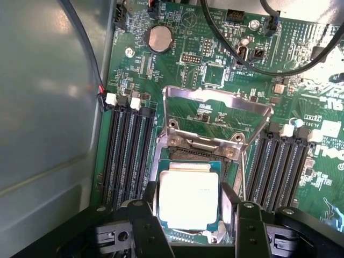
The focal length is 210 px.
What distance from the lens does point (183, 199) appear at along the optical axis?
14.0 centimetres

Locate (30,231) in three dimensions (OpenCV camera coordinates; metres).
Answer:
(-0.090, 0.063, 0.133)

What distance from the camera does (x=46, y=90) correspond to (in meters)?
0.120

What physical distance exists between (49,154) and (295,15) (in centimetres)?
20.5

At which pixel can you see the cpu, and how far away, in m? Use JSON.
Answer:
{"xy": [188, 201], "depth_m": 0.140}

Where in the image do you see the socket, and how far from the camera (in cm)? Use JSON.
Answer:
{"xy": [188, 155], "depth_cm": 17.9}

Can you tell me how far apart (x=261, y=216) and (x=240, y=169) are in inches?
3.22

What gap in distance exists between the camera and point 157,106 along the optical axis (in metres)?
0.182

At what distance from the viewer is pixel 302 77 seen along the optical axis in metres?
0.163

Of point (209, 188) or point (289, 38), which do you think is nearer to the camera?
point (209, 188)

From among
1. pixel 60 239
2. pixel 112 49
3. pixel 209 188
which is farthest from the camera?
pixel 112 49

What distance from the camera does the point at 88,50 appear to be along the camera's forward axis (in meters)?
0.151

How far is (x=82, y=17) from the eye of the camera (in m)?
0.139

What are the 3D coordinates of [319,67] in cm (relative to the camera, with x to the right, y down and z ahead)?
(11.4, -4.9, 16.1)

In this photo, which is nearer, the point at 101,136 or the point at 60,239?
the point at 60,239

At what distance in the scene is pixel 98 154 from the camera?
0.638 feet

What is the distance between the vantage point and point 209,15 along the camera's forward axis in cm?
13.8

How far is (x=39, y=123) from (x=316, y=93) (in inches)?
7.68

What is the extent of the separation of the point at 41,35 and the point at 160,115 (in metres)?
0.101
